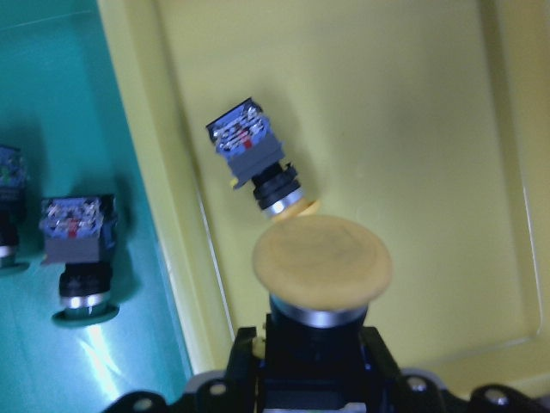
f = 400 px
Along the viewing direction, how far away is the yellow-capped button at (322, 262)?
Maybe 120 mm.
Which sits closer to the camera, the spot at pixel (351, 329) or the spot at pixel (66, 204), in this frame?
Closer: the spot at pixel (351, 329)
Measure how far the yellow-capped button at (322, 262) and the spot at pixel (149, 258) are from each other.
Estimated: 176 mm.
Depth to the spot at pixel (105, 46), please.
It's 250 mm away.
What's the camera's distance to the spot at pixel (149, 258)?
Roughly 265 mm from the viewpoint.
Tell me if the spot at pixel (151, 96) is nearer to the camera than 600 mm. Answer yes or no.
yes
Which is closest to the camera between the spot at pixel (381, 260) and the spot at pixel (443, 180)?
Looks like the spot at pixel (381, 260).
